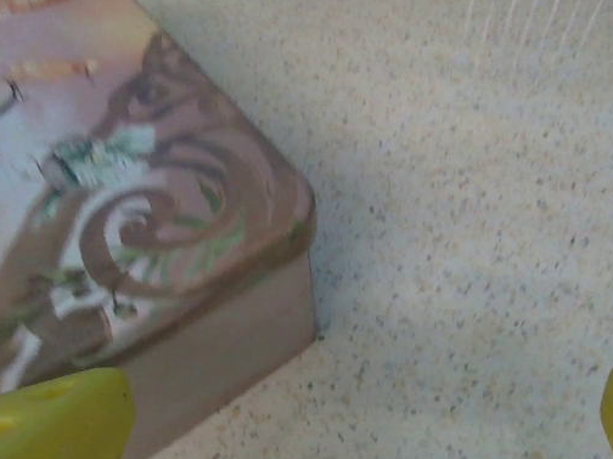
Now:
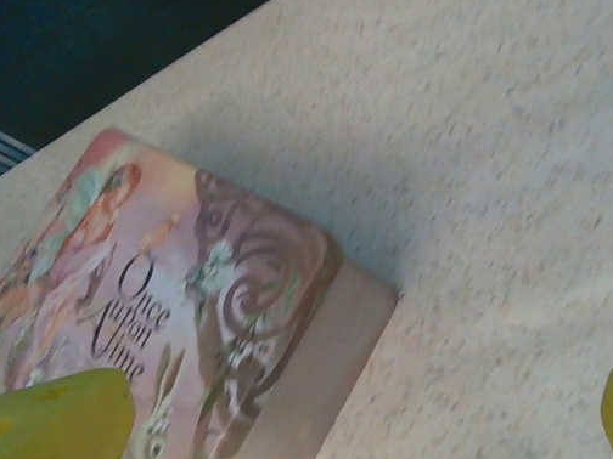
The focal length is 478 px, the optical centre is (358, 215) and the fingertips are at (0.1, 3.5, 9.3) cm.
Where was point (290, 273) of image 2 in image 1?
[231, 220]
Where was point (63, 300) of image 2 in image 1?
out of view
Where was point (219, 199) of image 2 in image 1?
[172, 78]
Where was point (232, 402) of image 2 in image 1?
[13, 370]
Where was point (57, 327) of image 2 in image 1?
out of view
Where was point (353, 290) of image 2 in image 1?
[287, 296]
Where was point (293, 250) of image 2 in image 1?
[253, 192]
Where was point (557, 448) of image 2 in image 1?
out of view
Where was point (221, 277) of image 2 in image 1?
[116, 172]
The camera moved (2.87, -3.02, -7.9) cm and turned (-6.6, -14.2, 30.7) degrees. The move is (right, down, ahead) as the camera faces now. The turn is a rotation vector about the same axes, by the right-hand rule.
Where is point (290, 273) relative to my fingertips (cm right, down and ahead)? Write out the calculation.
In image 1: (231, 220)
Lens distortion: small
Without the rotation = (231, 220) rotated by (6.6, 14.2, -30.7) degrees = (352, 199)
Disparity in y = 199 - 273 = -74 px
Pixels from centre = 199 - 215 = -16 px
Depth = (focal length × move down - pixels from centre × move ahead) / disparity = (478 × (-3.02) - (-16) × (-7.9)) / (-74) = (-1443.56 - 126.4) / (-74) = -1569.96 / (-74) = 21.2 cm
Right of the camera = (x - centre x) × depth / focal length = (290 - 358) × 21.2 / 478 = -3.0 cm
Down from the camera = (y - centre y) × depth / focal length = (273 - 215) × 21.2 / 478 = 2.6 cm
Offset = (right, down, depth) - fingertips = (-3.0, 2.6, 21.2) - (0.1, 3.5, 9.3) = (-3.1, -0.9, 11.9) cm
Between the fingers? no
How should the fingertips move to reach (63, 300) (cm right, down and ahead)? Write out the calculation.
In image 1: out of view, so can't triangulate
Depth ≈ 28.4 cm
Right of the camera ≈ -17.7 cm
Down from the camera ≈ 5.2 cm
Offset = (right, down, depth) - fingertips = (-17.7, 5.2, 28.4) - (0.1, 3.5, 9.3) = (-17.8, 1.7, 19.1) cm
Between the fingers? no
